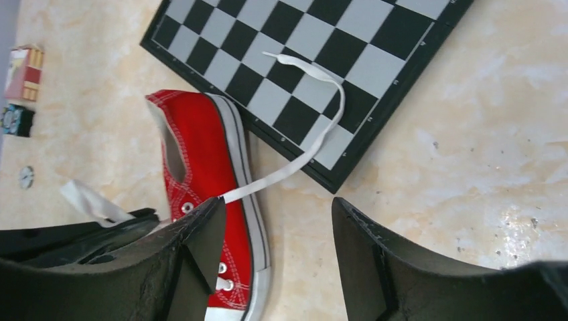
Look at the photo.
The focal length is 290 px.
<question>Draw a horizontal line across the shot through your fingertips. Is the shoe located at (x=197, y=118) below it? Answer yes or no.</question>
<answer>no</answer>
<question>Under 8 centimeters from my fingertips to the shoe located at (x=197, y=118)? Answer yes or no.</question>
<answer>no</answer>
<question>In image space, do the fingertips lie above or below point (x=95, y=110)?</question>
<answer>below</answer>
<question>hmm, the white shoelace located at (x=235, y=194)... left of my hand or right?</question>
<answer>left</answer>
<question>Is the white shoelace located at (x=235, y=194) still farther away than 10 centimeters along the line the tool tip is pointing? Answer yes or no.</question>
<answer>no</answer>
